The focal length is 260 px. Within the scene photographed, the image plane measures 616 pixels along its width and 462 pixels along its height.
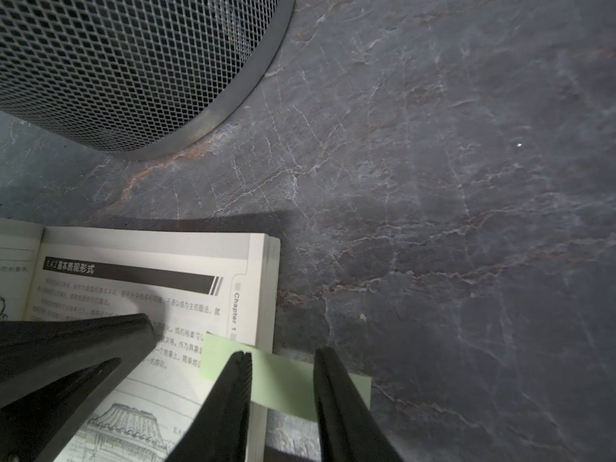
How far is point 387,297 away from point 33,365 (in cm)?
14.7

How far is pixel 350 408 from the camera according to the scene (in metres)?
0.07

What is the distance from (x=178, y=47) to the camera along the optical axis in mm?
117

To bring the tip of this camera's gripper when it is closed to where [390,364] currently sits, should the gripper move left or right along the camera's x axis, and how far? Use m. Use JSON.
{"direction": "right", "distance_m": 0.044}

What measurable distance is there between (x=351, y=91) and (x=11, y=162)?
12.53 inches

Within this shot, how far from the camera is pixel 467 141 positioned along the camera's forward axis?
12.8 cm

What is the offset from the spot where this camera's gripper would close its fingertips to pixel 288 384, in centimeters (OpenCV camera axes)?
(0.1, 0.5, 0.3)

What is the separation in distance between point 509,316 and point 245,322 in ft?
0.36

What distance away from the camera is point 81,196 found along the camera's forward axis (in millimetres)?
186

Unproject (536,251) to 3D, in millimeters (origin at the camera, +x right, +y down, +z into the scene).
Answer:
(91, 7, 114)

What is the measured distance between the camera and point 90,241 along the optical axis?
15.5 centimetres

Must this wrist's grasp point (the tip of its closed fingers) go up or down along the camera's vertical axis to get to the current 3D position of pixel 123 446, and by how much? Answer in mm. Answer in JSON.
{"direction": "down", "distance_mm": 56}

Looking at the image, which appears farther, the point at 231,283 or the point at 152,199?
the point at 152,199

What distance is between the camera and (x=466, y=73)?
133 millimetres

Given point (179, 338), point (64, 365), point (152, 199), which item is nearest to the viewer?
point (64, 365)

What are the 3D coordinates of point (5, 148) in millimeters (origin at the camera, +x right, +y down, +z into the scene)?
(-304, -77, 228)

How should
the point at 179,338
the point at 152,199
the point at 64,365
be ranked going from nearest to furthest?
the point at 64,365, the point at 179,338, the point at 152,199

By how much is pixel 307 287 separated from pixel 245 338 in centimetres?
3.8

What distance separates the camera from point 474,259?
118mm

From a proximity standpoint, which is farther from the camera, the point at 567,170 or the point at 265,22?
the point at 265,22

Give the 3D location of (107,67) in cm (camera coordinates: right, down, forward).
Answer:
(-9.1, -6.9, 10.7)

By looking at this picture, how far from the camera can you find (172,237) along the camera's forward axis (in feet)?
0.46

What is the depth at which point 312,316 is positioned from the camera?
5.10 inches

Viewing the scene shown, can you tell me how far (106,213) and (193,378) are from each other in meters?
0.13

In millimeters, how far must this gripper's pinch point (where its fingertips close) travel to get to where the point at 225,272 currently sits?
54

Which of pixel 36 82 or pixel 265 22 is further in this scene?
pixel 265 22

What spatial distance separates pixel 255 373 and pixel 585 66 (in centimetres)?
18.5
